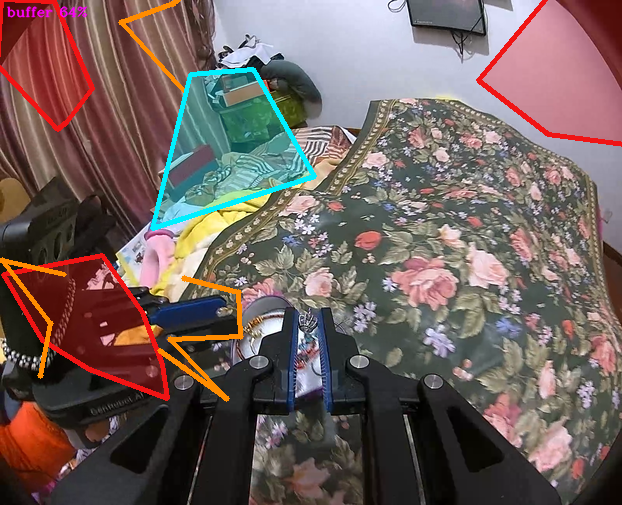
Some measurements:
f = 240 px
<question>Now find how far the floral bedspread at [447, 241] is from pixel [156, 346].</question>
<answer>My estimate is 27.1cm.</answer>
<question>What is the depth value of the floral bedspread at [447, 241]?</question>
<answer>Its depth is about 22.4cm.</answer>
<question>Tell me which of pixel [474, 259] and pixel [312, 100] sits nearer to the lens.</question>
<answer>Pixel [474, 259] is in front.</answer>
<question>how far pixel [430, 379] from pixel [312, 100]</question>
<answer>Estimated: 179.3cm.</answer>
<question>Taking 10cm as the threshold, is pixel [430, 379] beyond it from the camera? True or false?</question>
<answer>false</answer>
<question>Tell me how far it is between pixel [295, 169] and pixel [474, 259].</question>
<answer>Roughly 81.8cm in a straight line.</answer>
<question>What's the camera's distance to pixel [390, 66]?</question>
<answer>Maybe 98.9cm.</answer>
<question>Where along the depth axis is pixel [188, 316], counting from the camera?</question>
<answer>15.5cm, roughly.</answer>
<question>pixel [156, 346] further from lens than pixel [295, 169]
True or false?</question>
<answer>false</answer>
